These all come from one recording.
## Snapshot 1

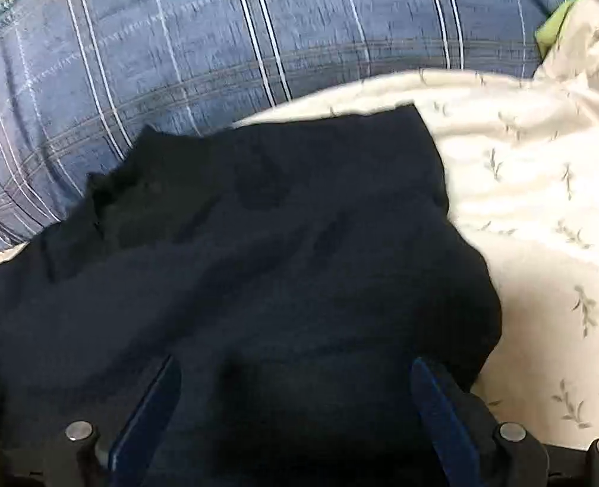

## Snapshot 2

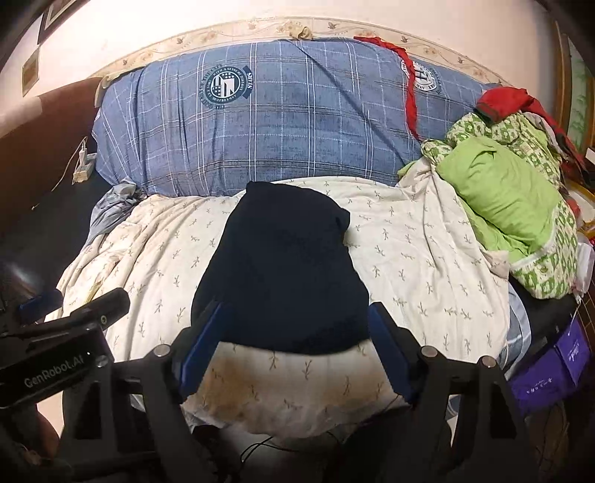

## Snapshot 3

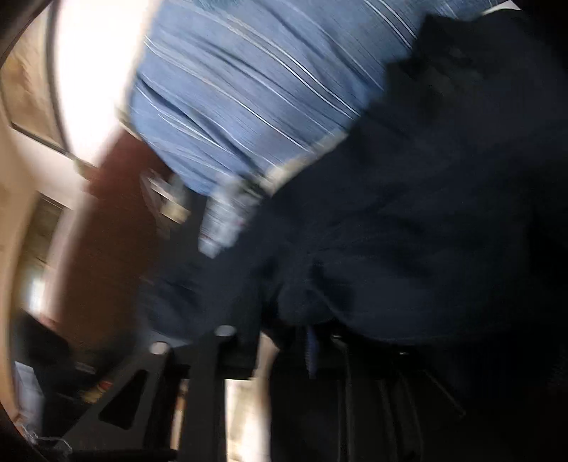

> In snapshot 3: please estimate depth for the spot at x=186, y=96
About 0.337 m
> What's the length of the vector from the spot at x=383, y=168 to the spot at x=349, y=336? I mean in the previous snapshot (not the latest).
About 0.504 m
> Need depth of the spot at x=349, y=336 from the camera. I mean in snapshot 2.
About 0.249 m
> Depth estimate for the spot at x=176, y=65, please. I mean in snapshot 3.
About 0.288 m
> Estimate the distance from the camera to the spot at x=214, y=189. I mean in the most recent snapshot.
About 0.510 m
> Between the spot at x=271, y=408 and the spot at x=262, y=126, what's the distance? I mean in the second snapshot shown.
About 0.621 m
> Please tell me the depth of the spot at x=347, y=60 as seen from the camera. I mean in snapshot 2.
About 0.484 m
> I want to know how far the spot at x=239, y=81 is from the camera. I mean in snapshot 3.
About 0.279 m
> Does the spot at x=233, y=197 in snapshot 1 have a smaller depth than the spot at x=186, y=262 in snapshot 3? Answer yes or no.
Yes
